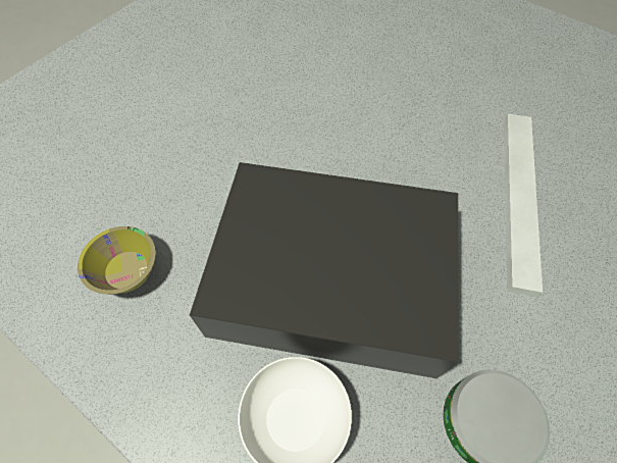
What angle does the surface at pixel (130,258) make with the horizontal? 0 deg
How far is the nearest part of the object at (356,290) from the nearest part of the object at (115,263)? 7 centimeters
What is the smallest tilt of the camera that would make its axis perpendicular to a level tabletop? 31 deg
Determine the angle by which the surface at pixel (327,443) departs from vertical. 48 deg
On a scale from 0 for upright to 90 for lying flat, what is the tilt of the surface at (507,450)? 90 deg
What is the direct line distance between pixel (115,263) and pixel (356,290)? 27 centimeters
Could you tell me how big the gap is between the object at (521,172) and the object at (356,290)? 7 centimeters
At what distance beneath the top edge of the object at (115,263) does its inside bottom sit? 3 centimeters
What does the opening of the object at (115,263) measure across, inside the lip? 7 centimeters
